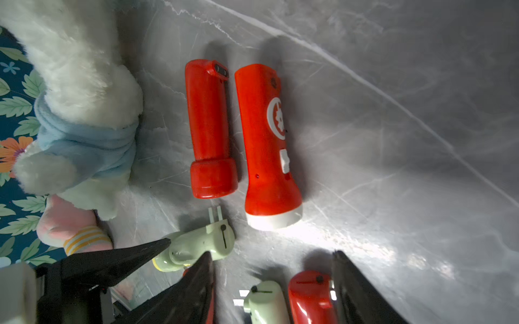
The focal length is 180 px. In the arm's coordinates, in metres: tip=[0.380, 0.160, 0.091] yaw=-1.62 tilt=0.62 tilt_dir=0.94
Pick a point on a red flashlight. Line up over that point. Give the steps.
Red flashlight: at (213, 168)
Where the gripper would land: (314, 208)
Gap right in the image ~ -0.085 m
Gap up in the image ~ 0.031 m
Image right, in the arm's axes = (cos(yaw), sin(yaw)) = (cos(-1.62), sin(-1.62)) = (-0.049, -0.999)
Image up, in the arm's axes = (-sin(yaw), cos(yaw)) = (0.999, -0.049)
Move = gap right * image right + gap up * image up = -0.085 * (-0.049, -0.999) + 0.031 * (0.999, -0.049) = (0.035, 0.083) m
Goal = tip + move = (0.380, 0.160) + (0.035, 0.083) = (0.415, 0.243) m
Length of the move = sqrt(0.035**2 + 0.083**2) = 0.090 m
Lined up to begin with (within 0.02 m)? 0.090 >= 0.02, so no
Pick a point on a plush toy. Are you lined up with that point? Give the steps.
Plush toy: at (76, 162)
Where the gripper would land: (314, 208)
Gap right in the image ~ -0.237 m
Gap up in the image ~ 0.030 m
Image right, in the arm's axes = (cos(yaw), sin(yaw)) = (cos(-1.62), sin(-1.62)) = (-0.049, -0.999)
Image up, in the arm's axes = (-sin(yaw), cos(yaw)) = (0.999, -0.049)
Move = gap right * image right + gap up * image up = -0.237 * (-0.049, -0.999) + 0.030 * (0.999, -0.049) = (0.042, 0.235) m
Goal = tip + move = (0.380, 0.160) + (0.042, 0.235) = (0.422, 0.395) m
Length of the move = sqrt(0.042**2 + 0.235**2) = 0.239 m
Lined up (within 0.02 m)? 0.239 >= 0.02, so no
